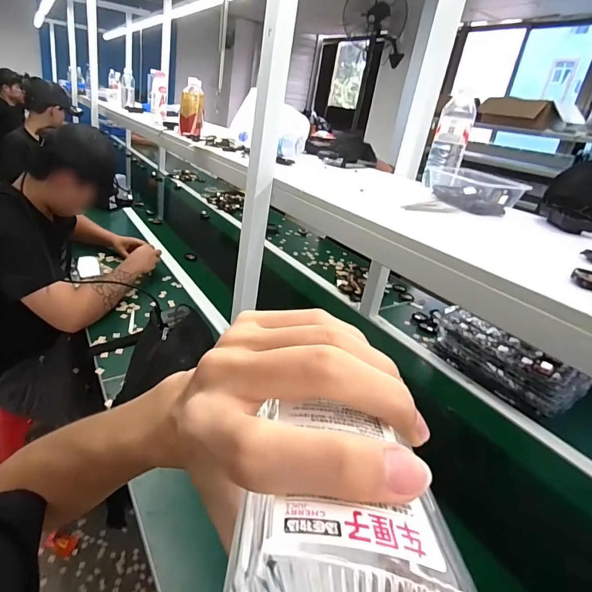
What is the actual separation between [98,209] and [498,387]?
1658 mm

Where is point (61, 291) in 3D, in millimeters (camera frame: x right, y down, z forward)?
(-561, -11, 831)

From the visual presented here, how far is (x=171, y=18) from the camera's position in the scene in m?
2.035

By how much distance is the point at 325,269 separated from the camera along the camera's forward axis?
4.741ft

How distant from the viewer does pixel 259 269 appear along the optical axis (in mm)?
829

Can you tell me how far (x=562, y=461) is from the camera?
0.825m

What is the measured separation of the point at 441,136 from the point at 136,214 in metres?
1.261

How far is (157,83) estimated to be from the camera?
1294 mm

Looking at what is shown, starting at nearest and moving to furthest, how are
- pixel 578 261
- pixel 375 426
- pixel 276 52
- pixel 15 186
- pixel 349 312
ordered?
1. pixel 375 426
2. pixel 578 261
3. pixel 276 52
4. pixel 15 186
5. pixel 349 312

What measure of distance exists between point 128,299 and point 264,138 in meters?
0.618

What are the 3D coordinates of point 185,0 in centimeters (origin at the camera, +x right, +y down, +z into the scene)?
(-68.7, -187.3, 205.4)

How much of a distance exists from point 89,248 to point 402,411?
147.5 cm

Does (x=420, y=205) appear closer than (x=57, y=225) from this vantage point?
Yes

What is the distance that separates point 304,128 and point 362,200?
53.0cm

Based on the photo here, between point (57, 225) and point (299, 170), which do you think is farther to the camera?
point (57, 225)

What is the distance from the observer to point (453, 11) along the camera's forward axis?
82.5cm

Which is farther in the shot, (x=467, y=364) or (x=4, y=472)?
(x=467, y=364)

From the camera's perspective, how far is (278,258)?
136.1cm

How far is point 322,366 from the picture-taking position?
0.144 metres

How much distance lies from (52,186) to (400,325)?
1.027 meters

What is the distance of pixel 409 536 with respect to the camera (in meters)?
0.113

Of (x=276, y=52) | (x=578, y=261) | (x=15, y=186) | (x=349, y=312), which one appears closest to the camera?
(x=578, y=261)

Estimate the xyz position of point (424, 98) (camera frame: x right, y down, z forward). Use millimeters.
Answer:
(306, -481, 896)
